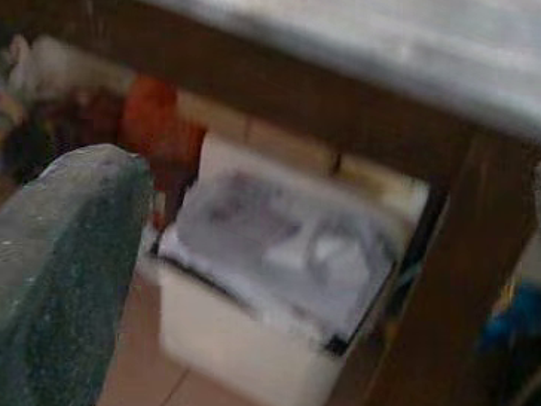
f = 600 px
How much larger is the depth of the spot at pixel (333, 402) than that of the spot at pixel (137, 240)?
90.4 centimeters
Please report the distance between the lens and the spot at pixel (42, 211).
7.4 centimeters
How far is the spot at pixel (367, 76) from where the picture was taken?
38.2 centimeters
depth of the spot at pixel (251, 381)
95.4 centimeters
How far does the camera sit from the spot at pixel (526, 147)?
36.7 centimeters
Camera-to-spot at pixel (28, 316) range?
6.4 centimeters
